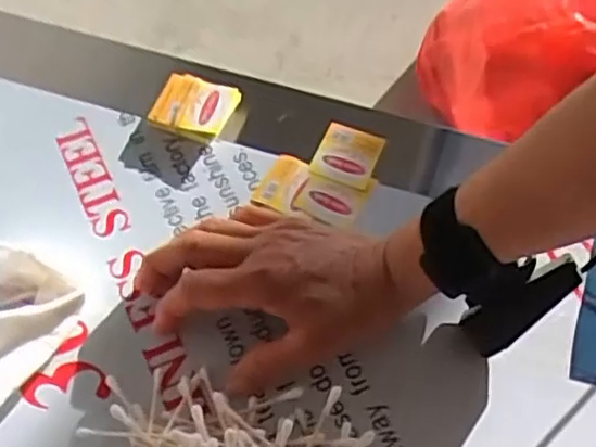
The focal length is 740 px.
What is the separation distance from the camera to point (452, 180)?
0.529m

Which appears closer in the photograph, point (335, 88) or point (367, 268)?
point (367, 268)

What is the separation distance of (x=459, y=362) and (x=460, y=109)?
650mm

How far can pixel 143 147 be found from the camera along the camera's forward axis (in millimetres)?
502

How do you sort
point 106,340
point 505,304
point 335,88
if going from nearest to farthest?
point 505,304 < point 106,340 < point 335,88

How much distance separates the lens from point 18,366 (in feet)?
1.348

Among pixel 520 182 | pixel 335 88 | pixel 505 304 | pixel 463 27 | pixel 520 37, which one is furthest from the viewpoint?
pixel 335 88

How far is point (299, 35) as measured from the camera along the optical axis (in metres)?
1.199

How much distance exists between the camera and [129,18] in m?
1.228

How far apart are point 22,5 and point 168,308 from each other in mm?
1037

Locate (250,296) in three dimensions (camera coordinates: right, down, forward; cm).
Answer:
(-2.6, 4.0, 39.8)

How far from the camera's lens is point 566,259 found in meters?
0.380

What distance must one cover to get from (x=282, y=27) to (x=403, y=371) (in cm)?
86.7

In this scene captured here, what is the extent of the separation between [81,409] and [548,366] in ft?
0.876

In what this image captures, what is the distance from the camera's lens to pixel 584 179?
0.333 meters

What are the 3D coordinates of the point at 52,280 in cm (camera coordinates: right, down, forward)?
(-14.1, 3.3, 43.4)

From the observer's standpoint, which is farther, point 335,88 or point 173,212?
point 335,88

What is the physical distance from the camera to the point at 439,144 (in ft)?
1.673

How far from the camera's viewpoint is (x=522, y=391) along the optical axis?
1.328 feet

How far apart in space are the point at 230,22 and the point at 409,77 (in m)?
0.310

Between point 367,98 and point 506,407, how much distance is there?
76.5 cm

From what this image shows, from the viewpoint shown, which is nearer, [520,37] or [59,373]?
[59,373]

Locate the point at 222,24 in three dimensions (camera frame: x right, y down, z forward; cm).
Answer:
(-11.8, -31.3, 118.3)
